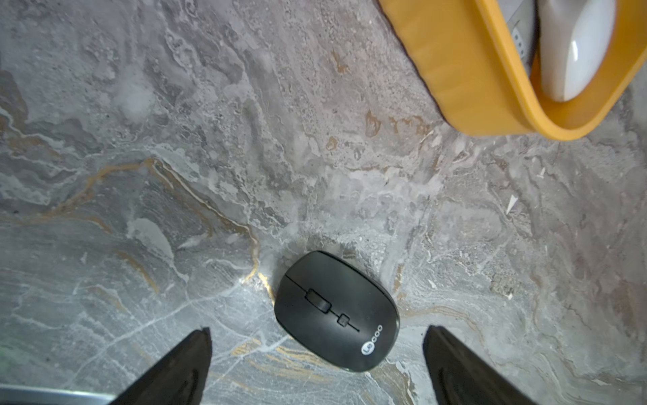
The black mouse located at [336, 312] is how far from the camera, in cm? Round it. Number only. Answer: 14
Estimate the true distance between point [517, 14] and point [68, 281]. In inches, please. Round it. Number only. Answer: 11
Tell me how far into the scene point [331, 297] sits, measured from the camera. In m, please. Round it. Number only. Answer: 0.14
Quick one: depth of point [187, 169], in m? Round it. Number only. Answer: 0.13
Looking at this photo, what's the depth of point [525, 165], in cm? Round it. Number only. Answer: 22
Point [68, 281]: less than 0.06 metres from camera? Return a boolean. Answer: false
